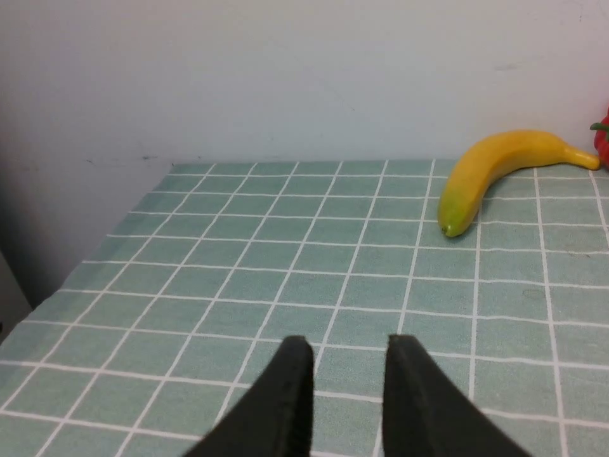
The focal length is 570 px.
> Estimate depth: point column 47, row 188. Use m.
0.719
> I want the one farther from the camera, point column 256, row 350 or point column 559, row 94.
point column 559, row 94
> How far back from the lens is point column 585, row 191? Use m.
0.485
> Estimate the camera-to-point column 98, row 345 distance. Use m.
0.401
